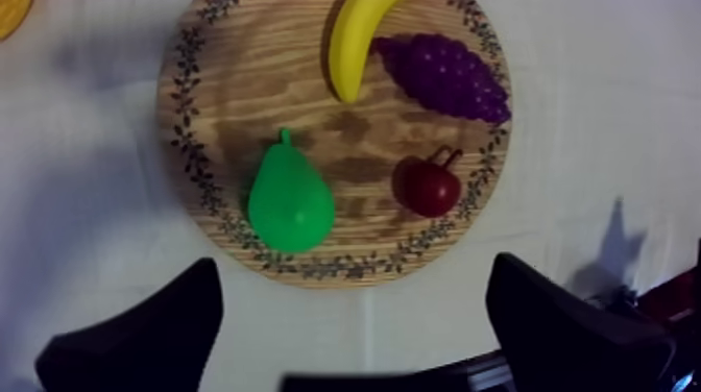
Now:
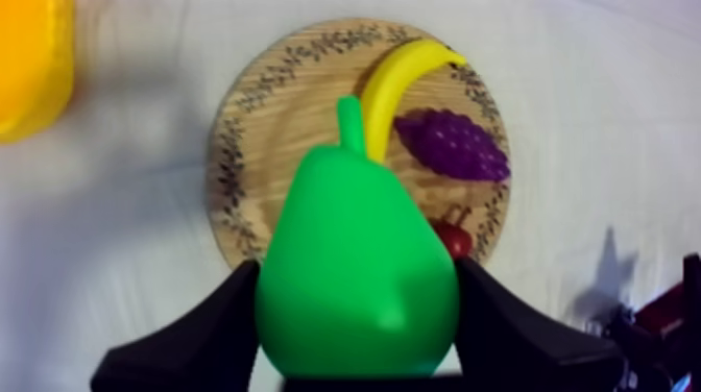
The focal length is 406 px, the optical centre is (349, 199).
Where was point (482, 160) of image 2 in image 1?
[476, 92]
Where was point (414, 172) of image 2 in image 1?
[398, 104]
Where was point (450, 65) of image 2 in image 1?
out of view
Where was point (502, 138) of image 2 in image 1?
[503, 76]
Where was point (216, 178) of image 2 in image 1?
[168, 93]
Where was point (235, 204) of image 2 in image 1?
[186, 123]
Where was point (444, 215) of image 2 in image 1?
[431, 156]
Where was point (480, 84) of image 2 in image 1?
[481, 15]
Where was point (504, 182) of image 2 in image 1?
[503, 127]
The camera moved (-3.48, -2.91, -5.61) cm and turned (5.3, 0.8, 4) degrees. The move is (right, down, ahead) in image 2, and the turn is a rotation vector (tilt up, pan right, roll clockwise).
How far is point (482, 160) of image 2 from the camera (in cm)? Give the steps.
Same point in image 1: (476, 92)
Lens distortion: too large to triangulate
Depth by eye ≈ 39.3 cm
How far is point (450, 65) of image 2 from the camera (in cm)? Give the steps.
Same point in image 1: out of view, so can't triangulate
Depth by eye ≈ 42.7 cm
